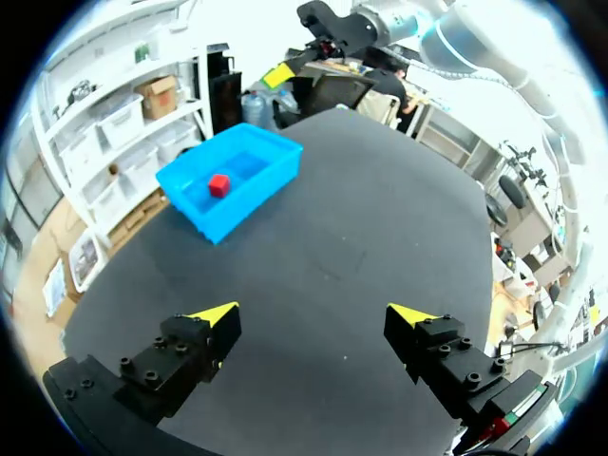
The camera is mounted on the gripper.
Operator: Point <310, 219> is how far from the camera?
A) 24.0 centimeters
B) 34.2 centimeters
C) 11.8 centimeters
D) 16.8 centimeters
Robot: B
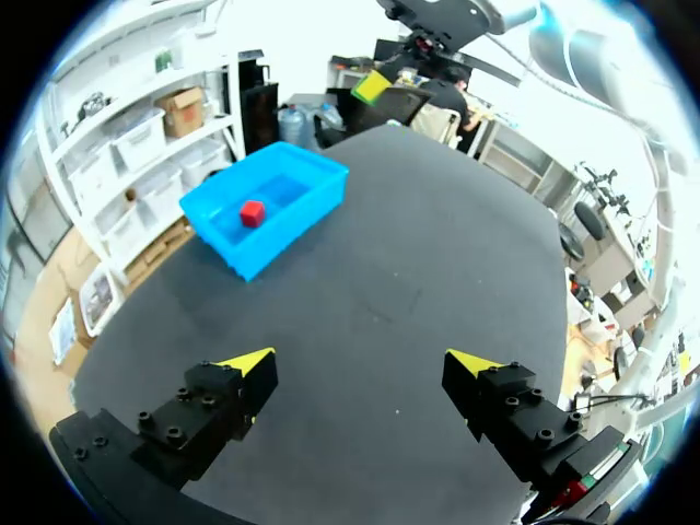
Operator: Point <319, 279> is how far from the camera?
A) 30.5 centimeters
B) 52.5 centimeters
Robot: A
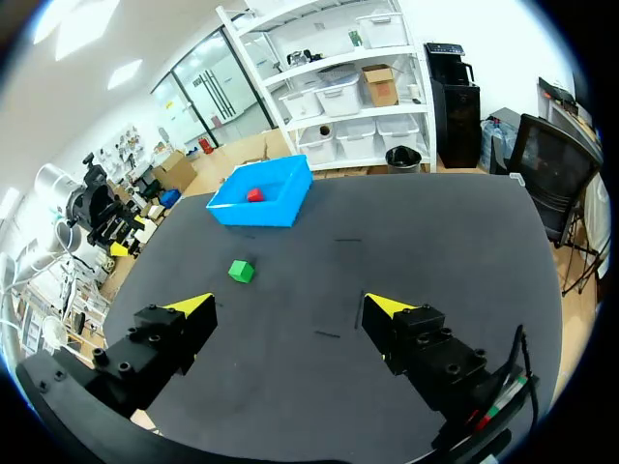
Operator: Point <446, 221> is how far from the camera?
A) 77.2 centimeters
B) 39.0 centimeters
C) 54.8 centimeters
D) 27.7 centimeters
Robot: D
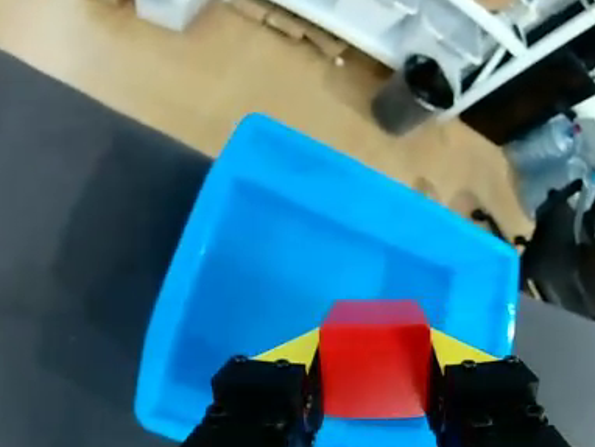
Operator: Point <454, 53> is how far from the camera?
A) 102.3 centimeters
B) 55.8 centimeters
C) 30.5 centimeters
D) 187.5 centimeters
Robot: A
